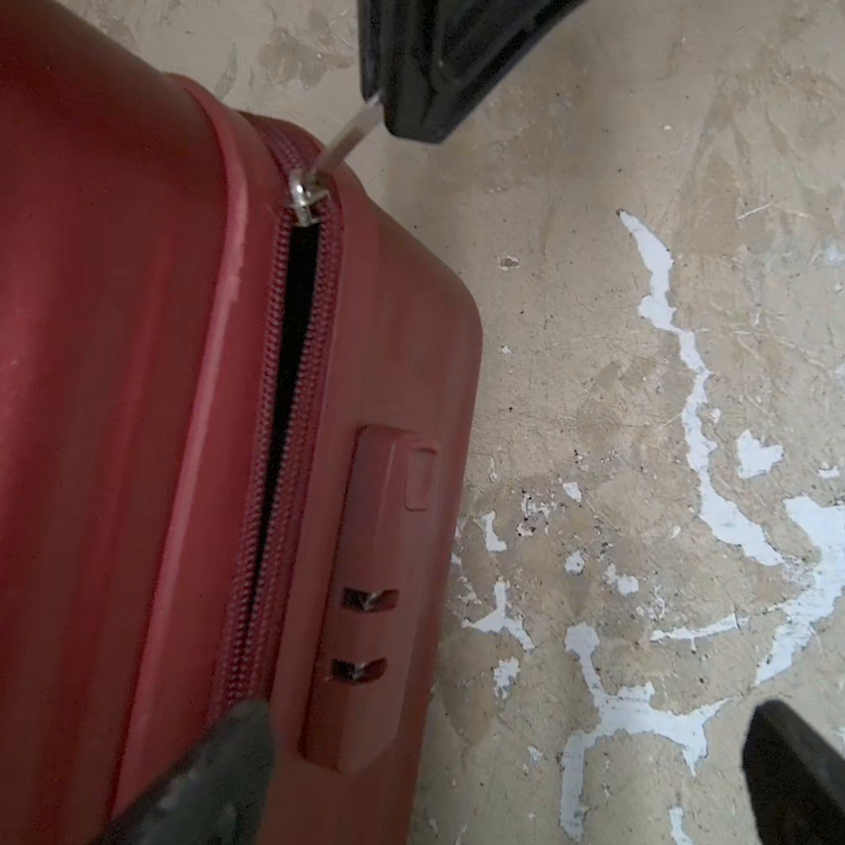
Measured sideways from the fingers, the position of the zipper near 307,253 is 49 mm left.
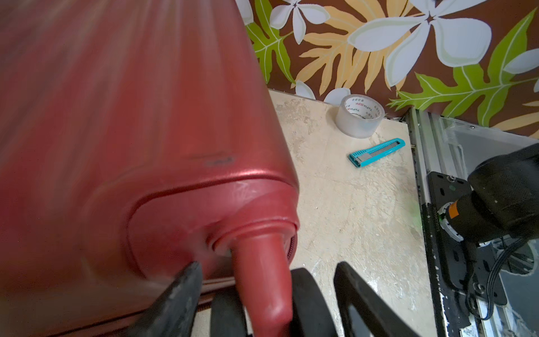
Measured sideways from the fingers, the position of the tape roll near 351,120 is 183 mm right.
